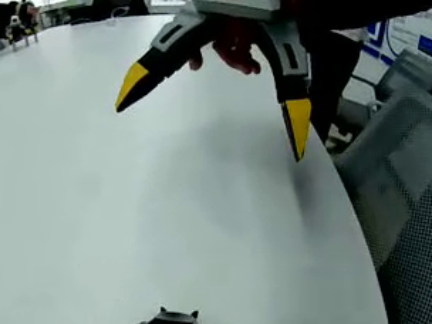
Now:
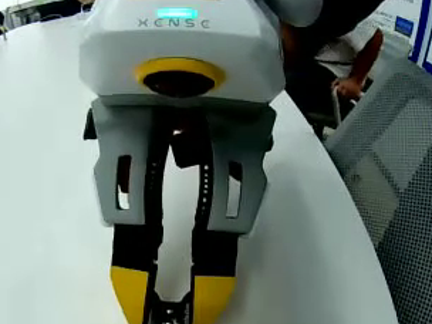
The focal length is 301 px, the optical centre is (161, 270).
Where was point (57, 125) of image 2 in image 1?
[90, 122]
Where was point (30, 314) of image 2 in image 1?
[58, 296]
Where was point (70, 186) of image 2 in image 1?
[100, 186]
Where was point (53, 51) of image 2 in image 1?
[86, 52]
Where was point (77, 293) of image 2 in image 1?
[101, 280]
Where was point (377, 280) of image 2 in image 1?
[373, 290]
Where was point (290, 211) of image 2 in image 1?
[297, 221]
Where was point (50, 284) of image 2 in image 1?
[78, 272]
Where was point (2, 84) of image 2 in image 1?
[35, 83]
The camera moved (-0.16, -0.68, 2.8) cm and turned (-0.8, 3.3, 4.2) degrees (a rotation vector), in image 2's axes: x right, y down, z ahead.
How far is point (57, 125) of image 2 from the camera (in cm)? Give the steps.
Same point in image 1: (90, 122)
Lens distortion: too large to triangulate
Depth: about 33.3 cm
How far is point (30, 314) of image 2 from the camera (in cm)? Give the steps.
Same point in image 1: (58, 296)
Lens distortion: too large to triangulate
Depth: about 18.9 cm
